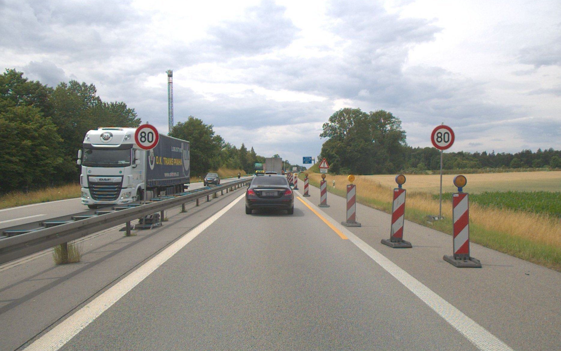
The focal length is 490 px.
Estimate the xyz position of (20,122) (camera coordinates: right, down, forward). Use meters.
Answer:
(-32.74, -6.38, 61.39)

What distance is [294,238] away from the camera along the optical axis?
11592 millimetres

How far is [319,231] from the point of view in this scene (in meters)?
13.0

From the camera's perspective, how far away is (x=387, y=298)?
6003 millimetres

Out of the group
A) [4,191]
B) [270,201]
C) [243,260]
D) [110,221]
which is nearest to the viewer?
[243,260]

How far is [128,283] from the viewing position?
264 inches

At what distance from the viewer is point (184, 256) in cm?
887

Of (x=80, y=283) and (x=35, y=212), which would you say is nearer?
(x=80, y=283)

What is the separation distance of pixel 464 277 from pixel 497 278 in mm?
463

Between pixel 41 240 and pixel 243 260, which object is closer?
pixel 41 240

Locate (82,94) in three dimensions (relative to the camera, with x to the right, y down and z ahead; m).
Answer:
(-31.86, -12.40, 78.47)

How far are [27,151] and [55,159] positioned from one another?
5.67 m

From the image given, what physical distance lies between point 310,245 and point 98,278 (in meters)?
4.74

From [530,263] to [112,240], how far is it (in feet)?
30.6

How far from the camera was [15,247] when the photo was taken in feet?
21.8

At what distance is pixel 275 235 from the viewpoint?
39.8 feet

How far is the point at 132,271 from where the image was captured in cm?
751

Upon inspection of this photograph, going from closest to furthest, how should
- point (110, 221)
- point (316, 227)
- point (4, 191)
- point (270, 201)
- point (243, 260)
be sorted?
point (243, 260) < point (110, 221) < point (316, 227) < point (270, 201) < point (4, 191)

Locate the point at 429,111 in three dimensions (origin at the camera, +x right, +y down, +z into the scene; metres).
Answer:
(4.54, -1.87, 14.79)

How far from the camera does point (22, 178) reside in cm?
5856

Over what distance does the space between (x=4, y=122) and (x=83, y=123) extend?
48.9ft

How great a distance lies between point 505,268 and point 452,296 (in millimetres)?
2466

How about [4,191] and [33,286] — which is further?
[4,191]
